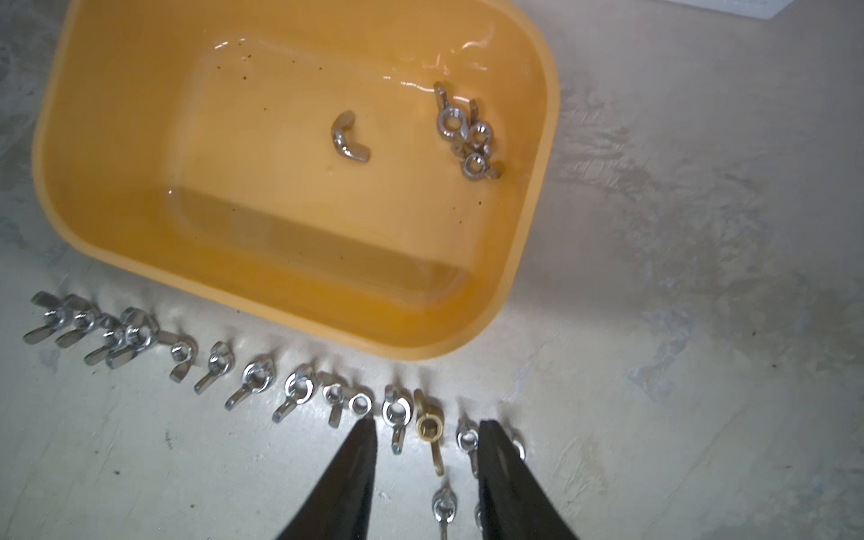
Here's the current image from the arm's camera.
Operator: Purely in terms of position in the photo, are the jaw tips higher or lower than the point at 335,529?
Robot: The jaw tips are higher in the photo.
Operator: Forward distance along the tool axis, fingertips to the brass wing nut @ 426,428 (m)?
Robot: Along the gripper's pointing direction, the brass wing nut @ 426,428 lies ahead of the fingertips by 0.074 m.
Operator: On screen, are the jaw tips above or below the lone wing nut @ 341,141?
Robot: The jaw tips appear below the lone wing nut @ 341,141 in the shot.
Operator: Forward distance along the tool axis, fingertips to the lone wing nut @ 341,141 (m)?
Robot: Along the gripper's pointing direction, the lone wing nut @ 341,141 lies ahead of the fingertips by 0.157 m.
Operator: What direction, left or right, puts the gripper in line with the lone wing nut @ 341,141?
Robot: To line up with the lone wing nut @ 341,141, the gripper must shift left.
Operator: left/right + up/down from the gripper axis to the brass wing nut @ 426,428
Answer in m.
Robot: To center the brass wing nut @ 426,428 on the tool axis, the gripper moves 0.001 m to the left and 0.092 m down.
